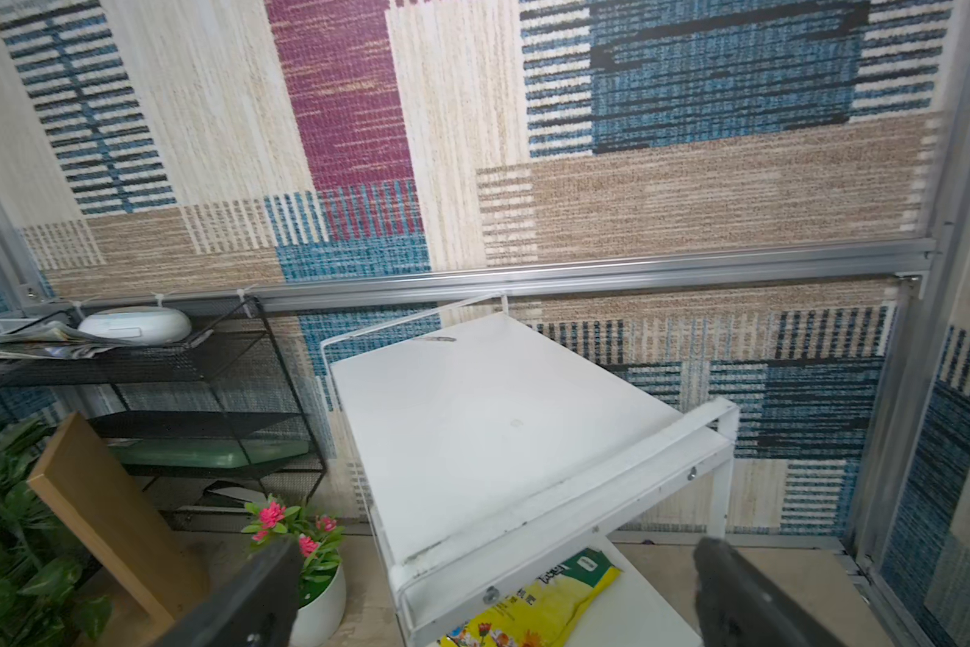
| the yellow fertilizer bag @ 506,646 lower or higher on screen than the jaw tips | lower |
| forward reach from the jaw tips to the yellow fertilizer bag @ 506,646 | 0.115 m |
